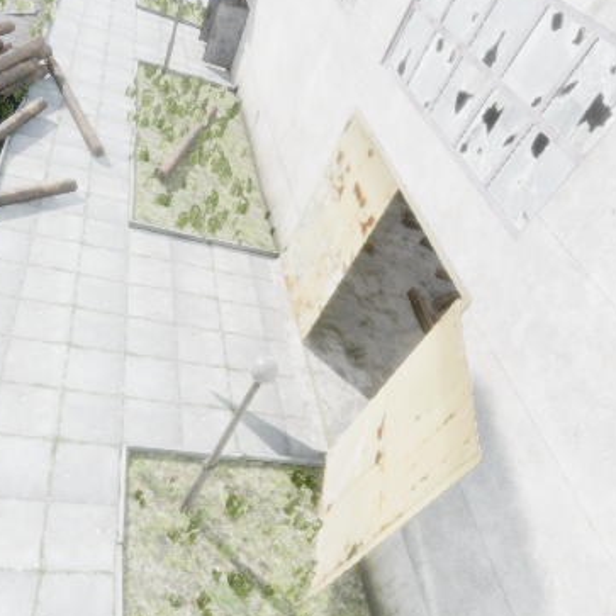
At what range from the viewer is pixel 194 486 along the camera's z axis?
24.1 feet

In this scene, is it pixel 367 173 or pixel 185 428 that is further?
pixel 367 173

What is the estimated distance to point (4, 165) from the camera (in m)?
12.0

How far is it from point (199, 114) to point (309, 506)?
12657 mm

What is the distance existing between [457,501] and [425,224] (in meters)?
4.03

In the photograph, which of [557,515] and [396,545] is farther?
[396,545]

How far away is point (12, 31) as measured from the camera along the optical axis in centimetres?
1597

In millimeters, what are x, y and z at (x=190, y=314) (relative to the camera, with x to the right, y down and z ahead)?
(-2484, 167, 11066)

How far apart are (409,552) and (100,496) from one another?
4.45m

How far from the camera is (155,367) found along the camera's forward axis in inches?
379

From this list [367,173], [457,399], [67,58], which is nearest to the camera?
[457,399]

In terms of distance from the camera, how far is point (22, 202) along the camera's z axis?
11355 mm

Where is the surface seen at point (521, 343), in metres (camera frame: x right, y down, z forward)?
(2.36, 0.45, 6.68)

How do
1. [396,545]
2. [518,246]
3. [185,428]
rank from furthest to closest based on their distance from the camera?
[185,428], [396,545], [518,246]

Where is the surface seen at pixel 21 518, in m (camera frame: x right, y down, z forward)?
(-3.90, 2.87, 6.64)

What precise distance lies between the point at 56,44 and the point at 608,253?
18340mm

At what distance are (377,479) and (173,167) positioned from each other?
34.5 ft

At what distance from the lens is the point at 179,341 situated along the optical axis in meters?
10.4

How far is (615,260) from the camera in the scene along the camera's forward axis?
592cm

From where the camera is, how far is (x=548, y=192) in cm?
2629

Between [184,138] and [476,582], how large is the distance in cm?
1378

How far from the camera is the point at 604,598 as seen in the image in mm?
5222

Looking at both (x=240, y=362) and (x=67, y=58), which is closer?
(x=240, y=362)
